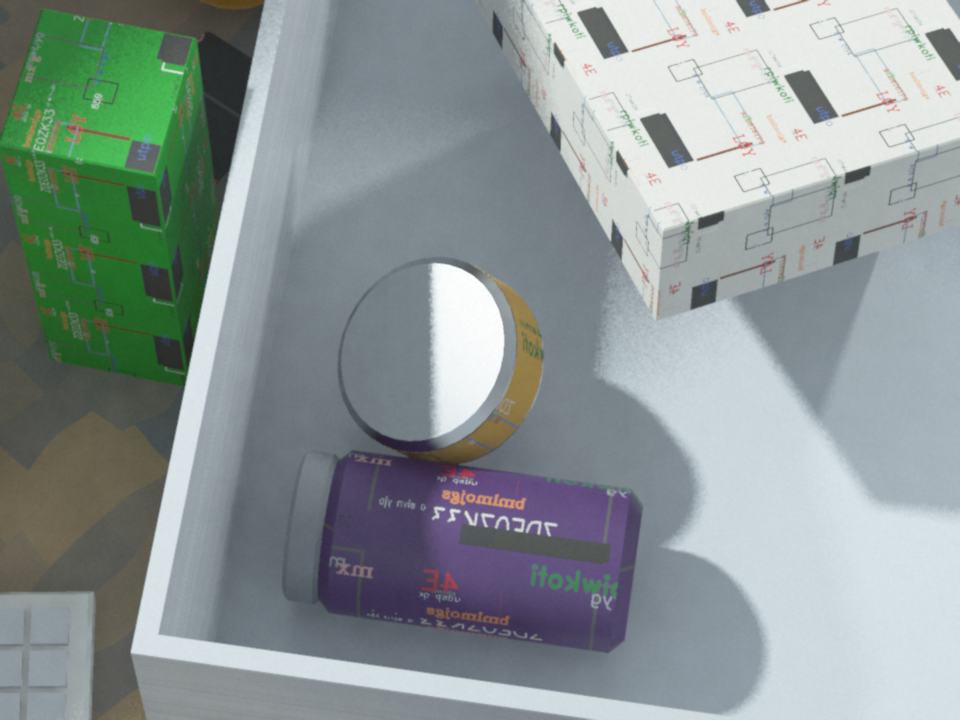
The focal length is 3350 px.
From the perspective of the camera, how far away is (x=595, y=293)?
4.955 feet

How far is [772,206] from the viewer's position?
1358 millimetres

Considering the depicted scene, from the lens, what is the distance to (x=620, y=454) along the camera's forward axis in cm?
147.6

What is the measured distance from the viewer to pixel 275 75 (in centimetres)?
137.8

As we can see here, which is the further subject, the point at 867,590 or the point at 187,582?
the point at 867,590

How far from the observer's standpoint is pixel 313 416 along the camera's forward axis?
1.48 meters

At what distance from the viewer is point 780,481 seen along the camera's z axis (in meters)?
1.47

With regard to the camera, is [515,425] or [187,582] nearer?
[187,582]

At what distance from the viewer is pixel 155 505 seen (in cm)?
146.6

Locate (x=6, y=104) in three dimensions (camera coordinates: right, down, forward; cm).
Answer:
(-21.9, -11.8, 155.3)

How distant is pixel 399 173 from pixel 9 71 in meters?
0.19

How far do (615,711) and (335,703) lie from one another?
10.8 centimetres

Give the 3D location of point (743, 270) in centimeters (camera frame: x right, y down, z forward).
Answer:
(10.9, -3.7, 138.4)

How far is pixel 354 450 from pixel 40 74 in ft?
0.70

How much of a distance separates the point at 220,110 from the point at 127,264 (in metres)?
0.18

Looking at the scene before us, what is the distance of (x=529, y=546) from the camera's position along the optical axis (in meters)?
1.38

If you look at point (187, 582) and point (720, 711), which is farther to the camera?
point (720, 711)

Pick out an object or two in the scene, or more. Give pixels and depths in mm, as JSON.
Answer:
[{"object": "jar", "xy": [463, 548], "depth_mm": 1383}]
